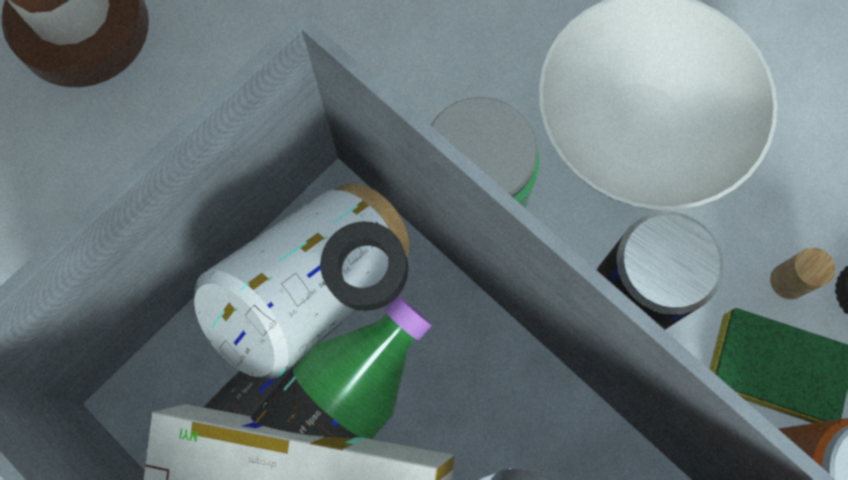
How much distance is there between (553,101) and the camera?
27.85 inches

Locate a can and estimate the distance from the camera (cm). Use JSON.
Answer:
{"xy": [665, 266], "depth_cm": 59.2}

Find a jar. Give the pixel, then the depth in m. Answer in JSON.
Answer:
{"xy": [287, 285], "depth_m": 0.537}

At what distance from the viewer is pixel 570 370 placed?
0.680 meters

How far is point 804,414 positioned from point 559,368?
0.186m

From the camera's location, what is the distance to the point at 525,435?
2.186 feet

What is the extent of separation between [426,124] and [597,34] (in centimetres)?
28.3

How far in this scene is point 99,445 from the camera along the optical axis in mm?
617

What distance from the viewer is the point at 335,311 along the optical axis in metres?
0.566

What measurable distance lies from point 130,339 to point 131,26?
27.0 centimetres

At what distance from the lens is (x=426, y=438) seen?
66.6cm

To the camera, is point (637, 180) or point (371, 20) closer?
point (637, 180)

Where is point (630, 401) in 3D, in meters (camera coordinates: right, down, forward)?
(0.148, 0.116, 0.613)

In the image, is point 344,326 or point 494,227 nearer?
point 494,227

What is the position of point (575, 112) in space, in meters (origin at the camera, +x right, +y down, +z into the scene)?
(0.129, -0.109, 0.730)

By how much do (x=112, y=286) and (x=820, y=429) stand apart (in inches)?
18.59

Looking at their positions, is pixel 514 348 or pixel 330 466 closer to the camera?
pixel 330 466

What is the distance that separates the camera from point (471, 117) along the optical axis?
24.56 inches

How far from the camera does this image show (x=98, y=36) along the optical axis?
2.383 ft
